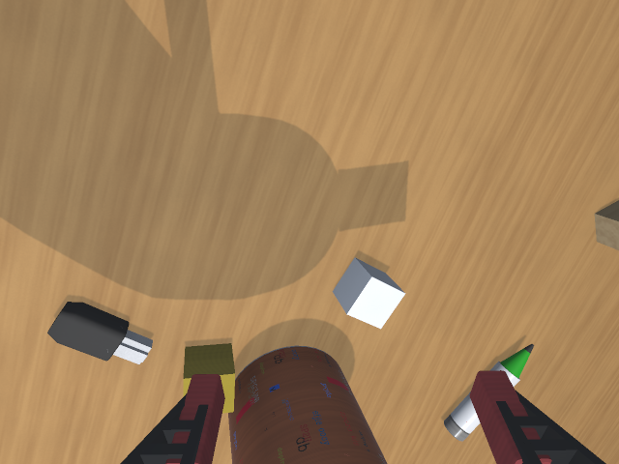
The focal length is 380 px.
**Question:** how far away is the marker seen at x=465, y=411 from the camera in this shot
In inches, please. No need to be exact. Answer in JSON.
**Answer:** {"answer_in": 11}

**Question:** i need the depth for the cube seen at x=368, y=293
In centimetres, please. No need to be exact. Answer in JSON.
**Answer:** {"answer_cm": 20}

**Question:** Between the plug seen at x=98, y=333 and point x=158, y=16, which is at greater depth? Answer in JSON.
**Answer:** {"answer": "plug seen at x=98, y=333"}

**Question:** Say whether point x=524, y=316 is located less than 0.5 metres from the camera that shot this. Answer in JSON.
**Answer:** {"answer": true}

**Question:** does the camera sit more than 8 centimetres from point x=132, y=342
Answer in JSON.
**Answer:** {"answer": true}

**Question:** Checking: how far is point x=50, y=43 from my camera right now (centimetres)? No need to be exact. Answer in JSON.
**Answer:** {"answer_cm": 15}

